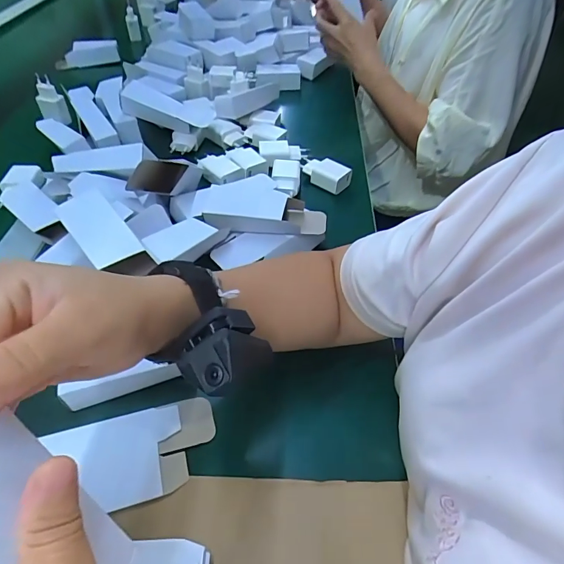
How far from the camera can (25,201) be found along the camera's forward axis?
0.490 metres

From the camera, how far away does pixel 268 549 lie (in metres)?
0.290

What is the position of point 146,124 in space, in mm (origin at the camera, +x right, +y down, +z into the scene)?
(-209, -244, 629)

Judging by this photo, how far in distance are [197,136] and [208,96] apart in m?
0.167

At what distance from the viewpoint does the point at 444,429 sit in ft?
0.743

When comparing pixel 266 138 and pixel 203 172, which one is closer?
pixel 203 172

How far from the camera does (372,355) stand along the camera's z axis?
0.361 metres

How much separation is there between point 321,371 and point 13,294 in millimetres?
246

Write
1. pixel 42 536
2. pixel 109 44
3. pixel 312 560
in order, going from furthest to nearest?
1. pixel 109 44
2. pixel 312 560
3. pixel 42 536

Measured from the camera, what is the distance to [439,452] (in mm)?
226

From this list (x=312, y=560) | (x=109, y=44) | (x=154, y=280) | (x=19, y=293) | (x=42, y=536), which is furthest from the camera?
(x=109, y=44)

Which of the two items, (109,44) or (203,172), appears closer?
(203,172)

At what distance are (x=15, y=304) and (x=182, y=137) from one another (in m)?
0.498

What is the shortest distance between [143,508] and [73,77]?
92.1 cm

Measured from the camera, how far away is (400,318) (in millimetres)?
294

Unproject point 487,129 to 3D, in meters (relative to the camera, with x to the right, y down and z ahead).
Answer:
(0.315, -0.233, 0.622)

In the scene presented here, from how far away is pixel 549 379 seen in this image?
7.31 inches

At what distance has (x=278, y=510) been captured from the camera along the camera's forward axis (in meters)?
0.303

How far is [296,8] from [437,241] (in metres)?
0.938

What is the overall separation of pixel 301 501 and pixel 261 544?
0.132 ft

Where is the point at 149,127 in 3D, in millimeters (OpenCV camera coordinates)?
(-206, -239, 631)

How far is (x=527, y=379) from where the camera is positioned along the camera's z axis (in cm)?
19.5

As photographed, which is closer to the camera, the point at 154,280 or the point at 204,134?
the point at 154,280
